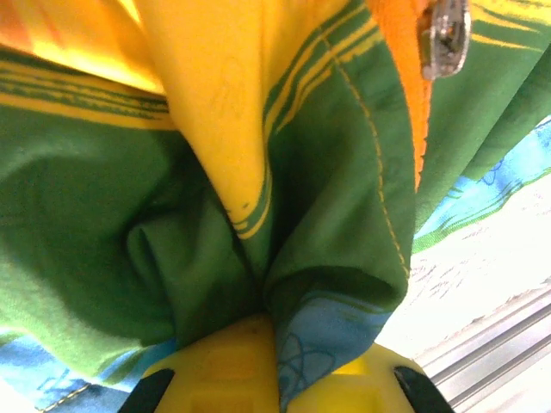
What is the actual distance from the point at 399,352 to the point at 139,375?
0.101 metres

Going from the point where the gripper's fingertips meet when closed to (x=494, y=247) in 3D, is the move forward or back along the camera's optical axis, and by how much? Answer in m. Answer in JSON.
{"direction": "forward", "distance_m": 0.043}

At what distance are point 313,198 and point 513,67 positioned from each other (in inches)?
2.39

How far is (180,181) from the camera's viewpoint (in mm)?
67

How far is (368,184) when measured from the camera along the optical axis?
0.062 m

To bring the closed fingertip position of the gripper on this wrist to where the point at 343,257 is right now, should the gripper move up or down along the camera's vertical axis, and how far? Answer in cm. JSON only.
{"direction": "up", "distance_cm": 2.5}

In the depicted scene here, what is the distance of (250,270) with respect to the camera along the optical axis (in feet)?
0.250

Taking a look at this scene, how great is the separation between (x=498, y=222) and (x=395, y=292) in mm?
93

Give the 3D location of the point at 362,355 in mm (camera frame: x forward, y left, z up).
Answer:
(66, -17, -29)

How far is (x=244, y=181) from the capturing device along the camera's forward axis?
64mm

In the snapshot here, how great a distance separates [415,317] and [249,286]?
84mm

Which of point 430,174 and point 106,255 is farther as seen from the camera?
point 430,174

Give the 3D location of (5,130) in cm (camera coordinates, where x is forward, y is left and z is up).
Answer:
(5.1, 4.2, 1.2)

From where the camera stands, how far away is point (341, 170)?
6.1cm

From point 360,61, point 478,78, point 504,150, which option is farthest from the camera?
point 504,150

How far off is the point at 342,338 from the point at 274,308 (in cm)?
1.7

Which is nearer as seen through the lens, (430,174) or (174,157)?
(174,157)

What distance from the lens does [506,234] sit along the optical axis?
137 mm

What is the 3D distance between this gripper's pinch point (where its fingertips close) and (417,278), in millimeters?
57

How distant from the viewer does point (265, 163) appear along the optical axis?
6.6cm

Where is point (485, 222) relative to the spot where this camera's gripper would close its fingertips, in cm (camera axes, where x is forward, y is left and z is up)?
(3.3, -7.7, 2.8)

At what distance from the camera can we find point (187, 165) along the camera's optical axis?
6.7 cm

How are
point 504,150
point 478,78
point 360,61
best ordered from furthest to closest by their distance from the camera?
point 504,150 → point 478,78 → point 360,61

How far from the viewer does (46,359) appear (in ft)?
0.234

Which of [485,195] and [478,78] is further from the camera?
[485,195]

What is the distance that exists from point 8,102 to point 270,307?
0.196ft

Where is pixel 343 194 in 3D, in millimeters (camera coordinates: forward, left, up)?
(62, -12, 2)
